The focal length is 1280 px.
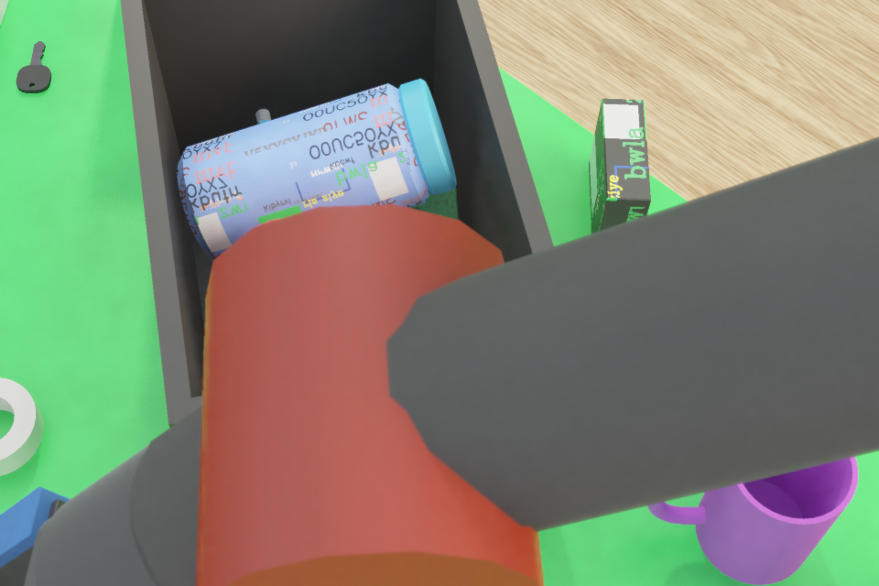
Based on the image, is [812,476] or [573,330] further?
[812,476]

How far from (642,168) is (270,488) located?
510 mm

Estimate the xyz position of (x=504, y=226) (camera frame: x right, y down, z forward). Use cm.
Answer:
(3.6, -3.7, 70.7)

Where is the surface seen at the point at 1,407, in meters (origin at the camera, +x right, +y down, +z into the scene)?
(-0.265, 0.070, 0.778)

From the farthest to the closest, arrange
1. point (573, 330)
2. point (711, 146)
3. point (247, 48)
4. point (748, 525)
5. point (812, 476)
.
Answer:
point (711, 146)
point (247, 48)
point (812, 476)
point (748, 525)
point (573, 330)

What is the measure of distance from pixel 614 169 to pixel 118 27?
394 millimetres

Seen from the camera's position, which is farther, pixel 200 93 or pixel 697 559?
pixel 200 93

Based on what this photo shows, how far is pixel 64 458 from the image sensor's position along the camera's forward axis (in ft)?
2.511

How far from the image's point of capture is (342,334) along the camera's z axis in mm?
355

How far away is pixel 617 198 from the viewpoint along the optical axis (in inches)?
31.04

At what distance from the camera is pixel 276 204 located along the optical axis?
2.277 ft

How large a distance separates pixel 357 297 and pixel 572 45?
179.4cm

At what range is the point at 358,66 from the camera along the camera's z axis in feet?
2.769

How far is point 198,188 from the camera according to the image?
0.695 m

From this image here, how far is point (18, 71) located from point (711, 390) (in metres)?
0.732

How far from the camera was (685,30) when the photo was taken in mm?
2116

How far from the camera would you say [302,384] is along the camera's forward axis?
1.145ft
